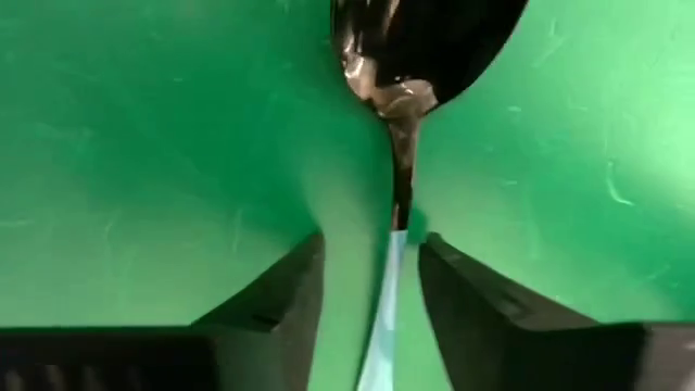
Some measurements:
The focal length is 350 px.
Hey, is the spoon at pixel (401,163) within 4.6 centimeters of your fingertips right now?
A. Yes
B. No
A

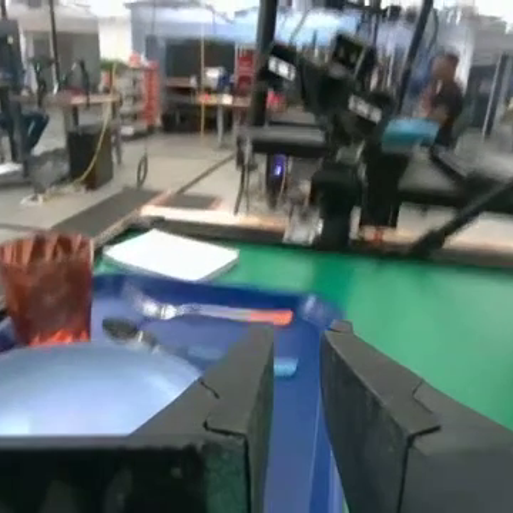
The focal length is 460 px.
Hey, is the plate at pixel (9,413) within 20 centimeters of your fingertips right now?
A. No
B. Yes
A

